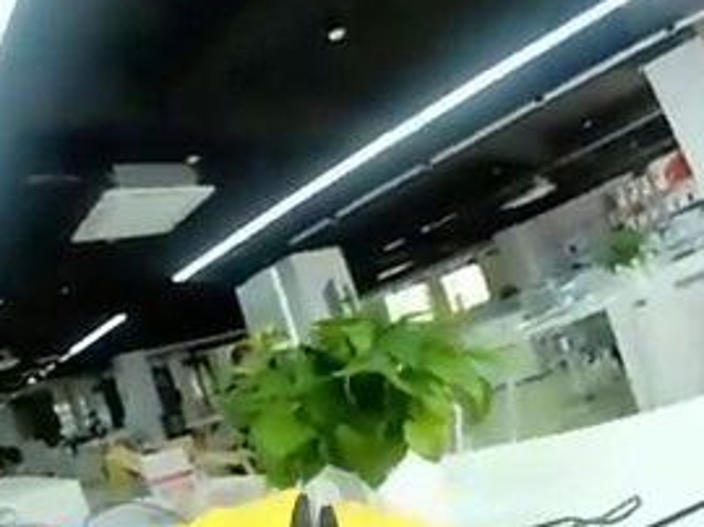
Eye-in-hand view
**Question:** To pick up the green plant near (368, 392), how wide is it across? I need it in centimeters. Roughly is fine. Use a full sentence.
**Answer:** The real width of the green plant near (368, 392) is roughly 21 centimetres.

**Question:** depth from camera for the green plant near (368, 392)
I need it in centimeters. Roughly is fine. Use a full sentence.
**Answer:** From the viewpoint of this photo, the green plant near (368, 392) is 63 centimetres away.

